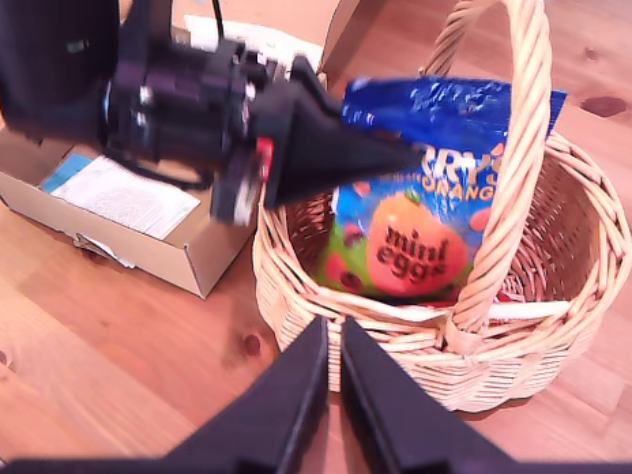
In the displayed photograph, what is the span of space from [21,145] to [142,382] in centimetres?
22.6

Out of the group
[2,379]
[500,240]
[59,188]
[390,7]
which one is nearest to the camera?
[500,240]

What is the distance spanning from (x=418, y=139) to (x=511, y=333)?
4.24 inches

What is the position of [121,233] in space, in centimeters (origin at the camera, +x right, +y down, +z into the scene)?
(-13.8, -0.3, 44.0)

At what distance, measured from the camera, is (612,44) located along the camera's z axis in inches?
24.08

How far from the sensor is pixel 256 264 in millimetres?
361

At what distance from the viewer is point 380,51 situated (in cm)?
61.9

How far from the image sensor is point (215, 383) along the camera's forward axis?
43.1cm

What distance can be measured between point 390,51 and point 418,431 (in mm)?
578

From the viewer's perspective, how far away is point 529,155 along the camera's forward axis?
8.48 inches

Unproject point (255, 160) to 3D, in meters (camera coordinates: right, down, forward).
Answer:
(-0.029, -0.036, 0.289)

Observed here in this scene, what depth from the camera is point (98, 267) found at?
48.5cm

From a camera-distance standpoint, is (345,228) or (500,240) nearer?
(500,240)

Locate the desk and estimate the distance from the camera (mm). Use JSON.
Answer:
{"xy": [42, 326], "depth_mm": 459}

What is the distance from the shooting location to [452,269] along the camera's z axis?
33.3cm

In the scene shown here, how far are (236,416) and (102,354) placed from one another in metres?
0.386

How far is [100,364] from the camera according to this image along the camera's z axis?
1.447 ft

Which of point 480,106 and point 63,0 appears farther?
point 480,106
